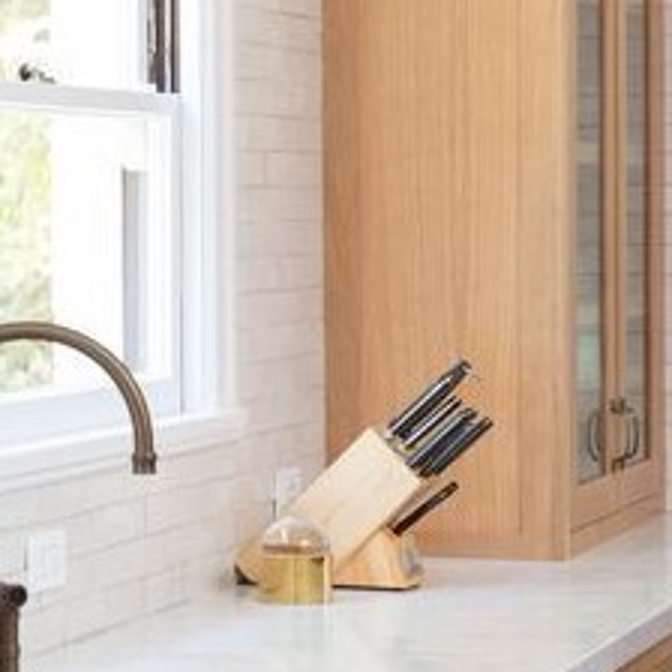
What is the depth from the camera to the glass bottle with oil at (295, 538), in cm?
433.6
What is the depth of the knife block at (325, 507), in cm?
446.5
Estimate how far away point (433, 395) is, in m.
4.44
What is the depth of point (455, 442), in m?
4.41
